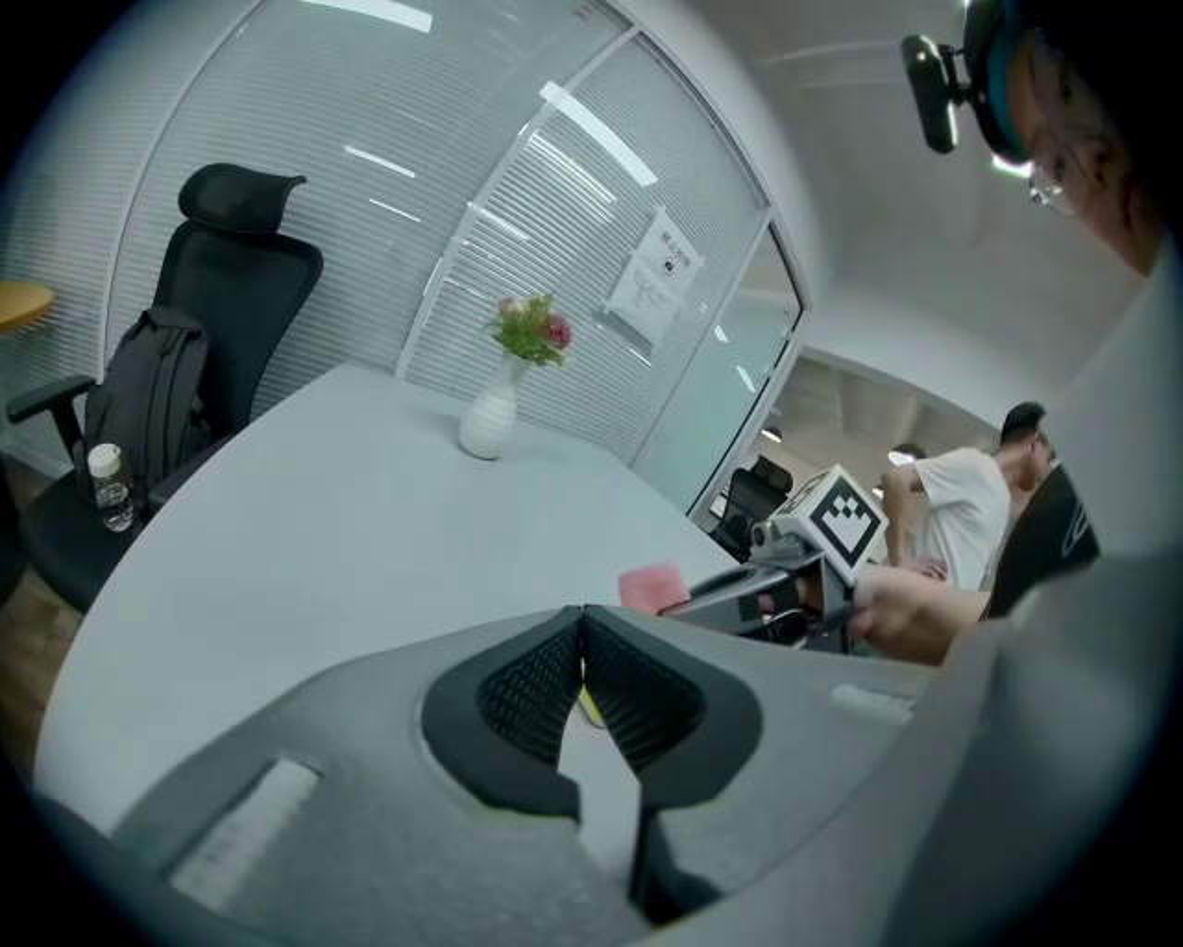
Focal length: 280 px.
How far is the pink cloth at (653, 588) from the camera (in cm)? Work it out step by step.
Physical size ≈ 5.2 cm
Edges: (620, 600), (682, 579)
Size in the image = √((682 − 620)² + (600 − 579)²) = 65 px
Distance = focal length × physical size / size in the image = 280 × 5.2 / 65 = 22.4 cm
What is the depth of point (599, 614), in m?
0.095
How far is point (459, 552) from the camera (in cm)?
28.1
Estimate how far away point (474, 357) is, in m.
0.828
